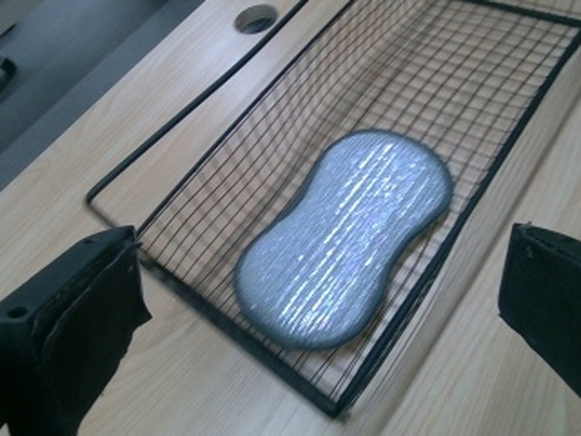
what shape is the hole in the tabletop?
round
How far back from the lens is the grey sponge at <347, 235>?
It's 10 inches away.
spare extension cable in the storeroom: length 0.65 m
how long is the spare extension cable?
The spare extension cable is 0.65 m long.
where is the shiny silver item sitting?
The shiny silver item is in the black wire basket.
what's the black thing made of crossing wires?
a wire mesh basket
